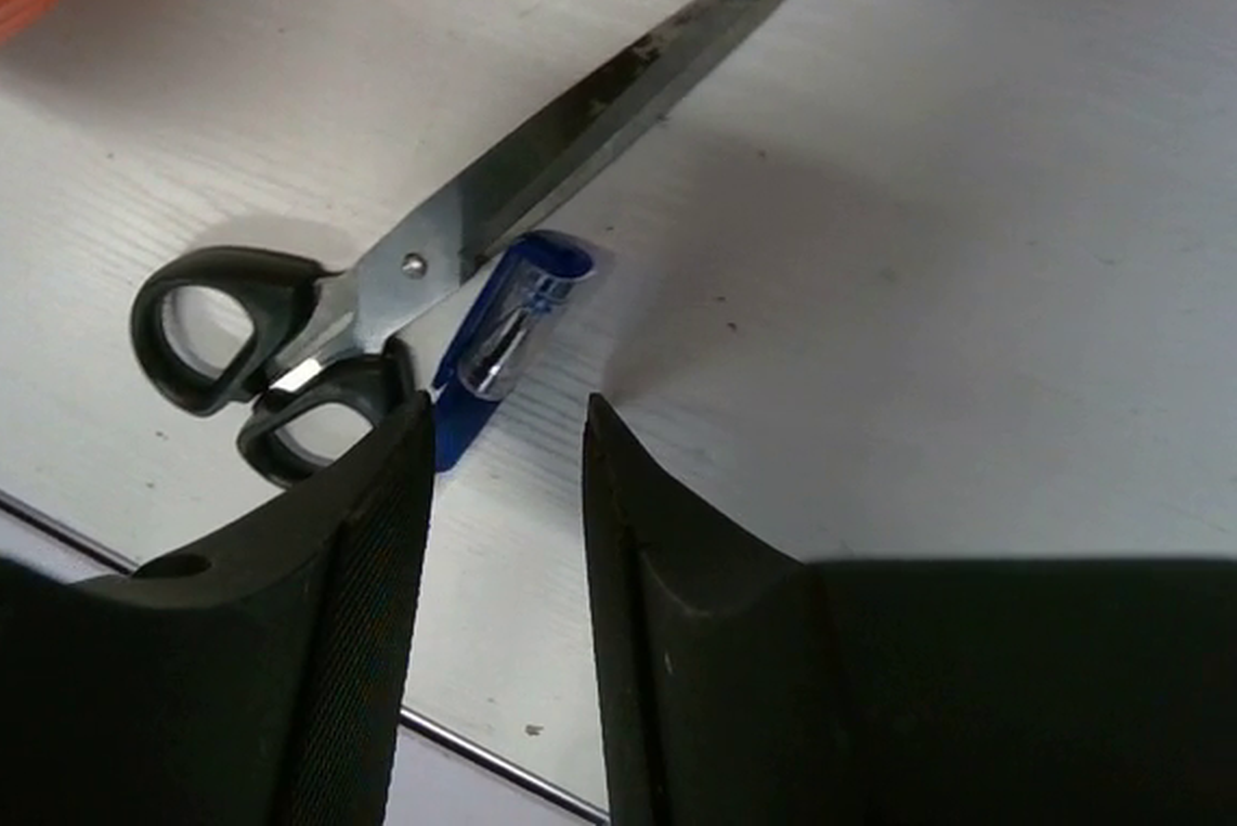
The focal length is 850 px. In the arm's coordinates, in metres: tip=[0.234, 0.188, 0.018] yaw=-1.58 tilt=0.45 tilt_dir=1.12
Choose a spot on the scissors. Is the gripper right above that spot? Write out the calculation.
Scissors: at (319, 347)
Where the gripper would land: (520, 395)
Offset right in the picture ~ -0.042 m
Offset up in the picture ~ -0.001 m
Picture right, in the arm's axes = (cos(yaw), sin(yaw)) = (cos(-1.58), sin(-1.58)) = (-0.009, -1.000)
Picture up, in the arm's axes = (-sin(yaw), cos(yaw)) = (1.000, -0.009)
Move = offset right * picture right + offset up * picture up = -0.042 * (-0.009, -1.000) + (-0.001) * (1.000, -0.009) = (-0.001, 0.042) m
Goal = tip + move = (0.234, 0.188) + (-0.001, 0.042) = (0.233, 0.230) m
Length of the move = sqrt((-0.001)**2 + 0.042**2) = 0.042 m
Lined up (within 0.02 m)? 0.042 >= 0.02, so no
